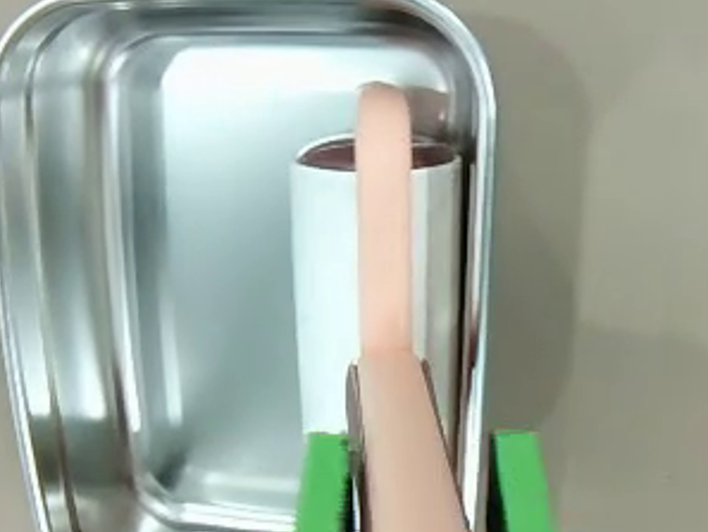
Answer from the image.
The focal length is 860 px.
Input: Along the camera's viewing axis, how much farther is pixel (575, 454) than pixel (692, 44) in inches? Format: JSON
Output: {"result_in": 1.6}
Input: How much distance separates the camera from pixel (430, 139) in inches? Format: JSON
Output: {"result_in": 9.5}
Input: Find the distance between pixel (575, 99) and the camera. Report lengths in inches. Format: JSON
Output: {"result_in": 9.3}
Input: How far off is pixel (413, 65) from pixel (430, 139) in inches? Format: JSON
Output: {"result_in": 0.8}
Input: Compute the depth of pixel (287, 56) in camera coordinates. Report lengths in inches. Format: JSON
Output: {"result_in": 9.6}
